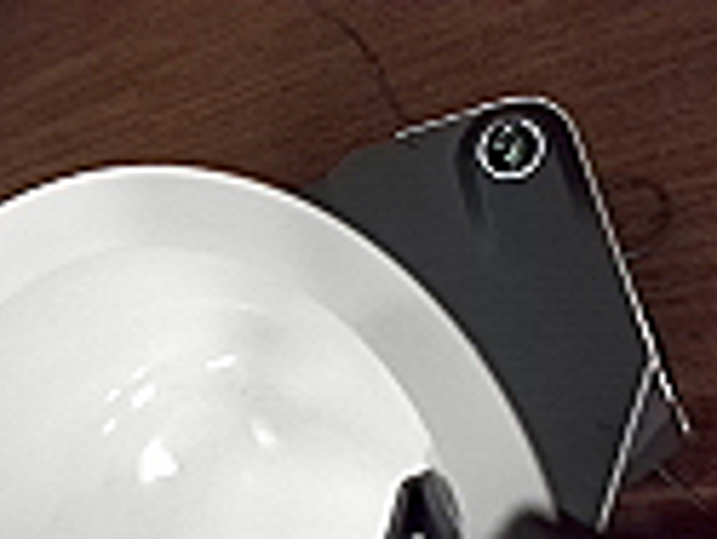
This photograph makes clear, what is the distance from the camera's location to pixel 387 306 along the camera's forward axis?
129 mm

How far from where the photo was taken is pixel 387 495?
14.1 centimetres

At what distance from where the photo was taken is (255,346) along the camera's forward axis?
0.15m

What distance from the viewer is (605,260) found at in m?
0.39

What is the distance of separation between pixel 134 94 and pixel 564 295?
78.6 cm

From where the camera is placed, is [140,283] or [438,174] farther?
[438,174]

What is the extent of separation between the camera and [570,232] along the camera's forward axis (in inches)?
15.85

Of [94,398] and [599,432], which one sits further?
[599,432]

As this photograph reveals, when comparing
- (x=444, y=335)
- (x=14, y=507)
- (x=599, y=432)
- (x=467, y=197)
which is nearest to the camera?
(x=444, y=335)

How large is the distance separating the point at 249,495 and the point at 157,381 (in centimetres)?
4.3

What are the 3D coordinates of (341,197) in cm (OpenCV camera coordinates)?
(-1.6, -7.0, 50.5)

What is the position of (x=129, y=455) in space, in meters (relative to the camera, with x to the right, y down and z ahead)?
(-0.067, 0.055, 0.155)

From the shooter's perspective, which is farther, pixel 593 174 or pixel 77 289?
pixel 593 174

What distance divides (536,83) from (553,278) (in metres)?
0.18

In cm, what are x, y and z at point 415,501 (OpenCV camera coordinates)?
(1.2, 5.0, 11.0)

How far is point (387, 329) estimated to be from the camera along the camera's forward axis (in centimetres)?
13.0

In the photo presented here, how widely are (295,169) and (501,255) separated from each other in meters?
0.30

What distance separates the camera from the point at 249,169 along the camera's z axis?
727mm

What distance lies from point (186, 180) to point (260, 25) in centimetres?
74.9

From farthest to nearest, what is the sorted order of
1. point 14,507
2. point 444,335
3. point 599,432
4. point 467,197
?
point 467,197
point 599,432
point 14,507
point 444,335

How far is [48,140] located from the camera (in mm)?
923

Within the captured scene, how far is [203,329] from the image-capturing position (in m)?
0.15

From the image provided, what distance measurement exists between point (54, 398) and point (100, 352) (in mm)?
19
